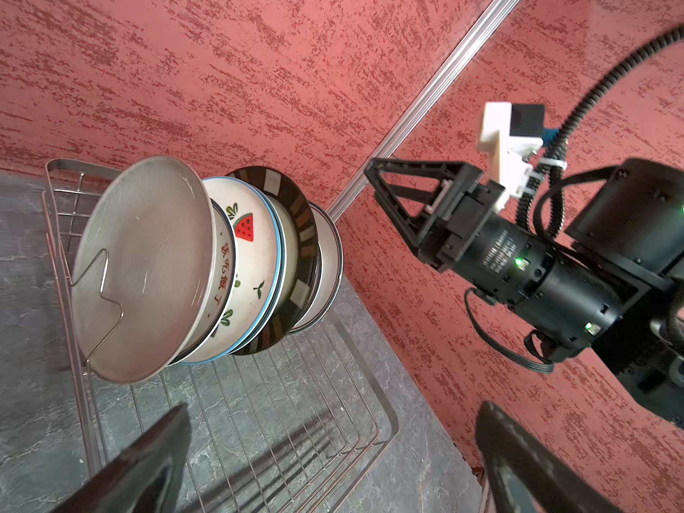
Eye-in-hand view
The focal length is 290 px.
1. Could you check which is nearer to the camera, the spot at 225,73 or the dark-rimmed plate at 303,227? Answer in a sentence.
Pretty sure it's the dark-rimmed plate at 303,227.
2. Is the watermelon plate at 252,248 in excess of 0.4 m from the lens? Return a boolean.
False
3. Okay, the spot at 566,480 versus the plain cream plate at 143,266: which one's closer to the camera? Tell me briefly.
The spot at 566,480, it seems.
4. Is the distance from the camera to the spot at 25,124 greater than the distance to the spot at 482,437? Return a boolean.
True
